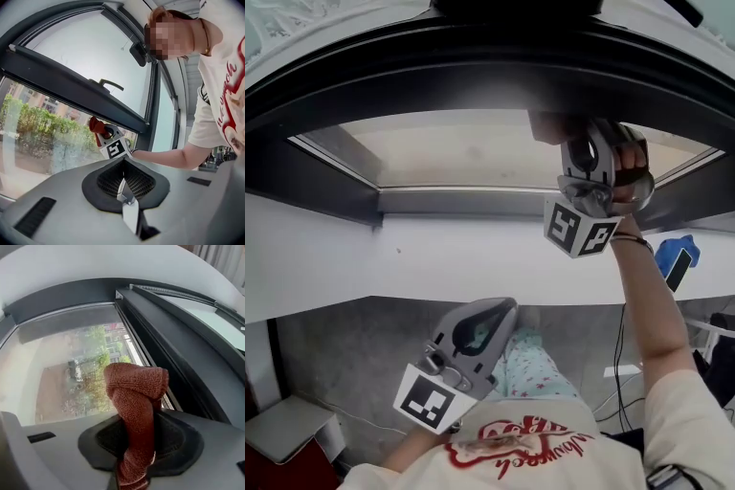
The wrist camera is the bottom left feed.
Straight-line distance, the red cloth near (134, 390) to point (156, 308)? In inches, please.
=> Approx. 7.7 inches.
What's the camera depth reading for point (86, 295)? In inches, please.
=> Approx. 14.5 inches.
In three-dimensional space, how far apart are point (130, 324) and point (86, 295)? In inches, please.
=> Approx. 12.8 inches.
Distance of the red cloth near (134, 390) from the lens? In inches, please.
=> Approx. 3.4 inches.
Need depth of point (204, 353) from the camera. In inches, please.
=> Approx. 3.7 inches.
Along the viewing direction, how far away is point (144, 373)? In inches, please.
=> Approx. 3.5 inches.
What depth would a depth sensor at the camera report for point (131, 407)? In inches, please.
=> Approx. 3.2 inches.
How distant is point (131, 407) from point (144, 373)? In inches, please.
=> Approx. 1.3 inches.
